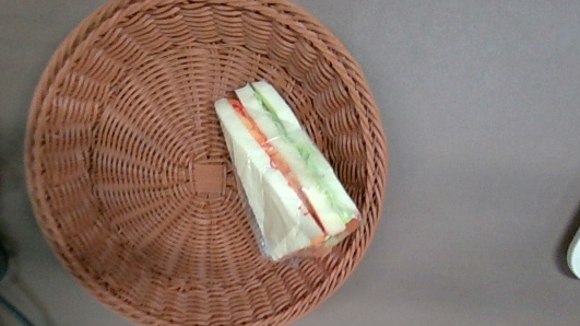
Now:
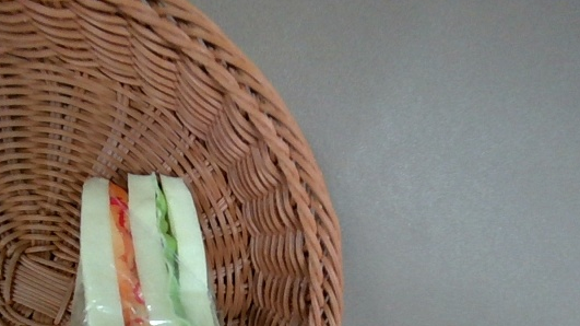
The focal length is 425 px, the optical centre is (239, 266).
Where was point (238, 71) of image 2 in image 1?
[275, 5]
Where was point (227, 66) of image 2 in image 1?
[269, 4]
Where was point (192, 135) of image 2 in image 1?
[258, 53]
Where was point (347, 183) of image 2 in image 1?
[360, 41]
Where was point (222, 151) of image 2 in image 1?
[279, 55]
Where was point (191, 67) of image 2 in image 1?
[250, 14]
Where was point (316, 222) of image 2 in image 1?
[345, 68]
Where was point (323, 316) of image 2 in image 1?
[369, 120]
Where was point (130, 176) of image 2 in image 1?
[236, 91]
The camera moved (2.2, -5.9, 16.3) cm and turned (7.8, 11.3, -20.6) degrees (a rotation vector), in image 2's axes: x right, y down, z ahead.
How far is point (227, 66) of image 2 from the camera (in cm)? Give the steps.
In image 1: (269, 4)
Lens distortion: small
Without the rotation = (269, 4) rotated by (-7.8, -11.3, 20.6) degrees = (261, 90)
Parallax in x = 261 - 227 = 34 px
Pixels from centre = 261 - 239 = 22 px
Depth = (focal length * move right - pixels from centre * move ahead) / parallax = (425 * 2.2 - 22 * 16.3) / 34 = (935 - 358.6) / 34 = 576.4 / 34 = 17.0 cm
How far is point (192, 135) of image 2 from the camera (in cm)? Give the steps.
In image 1: (258, 53)
Lens distortion: small
Without the rotation = (258, 53) rotated by (-7.8, -11.3, 20.6) degrees = (237, 125)
Parallax in x = 237 - 192 = 45 px
Pixels from centre = 237 - 239 = -2 px
Depth = (focal length * move right - pixels from centre * move ahead) / parallax = (425 * 2.2 - (-2) * 16.3) / 45 = (935 - (-32.6)) / 45 = 967.6 / 45 = 21.5 cm
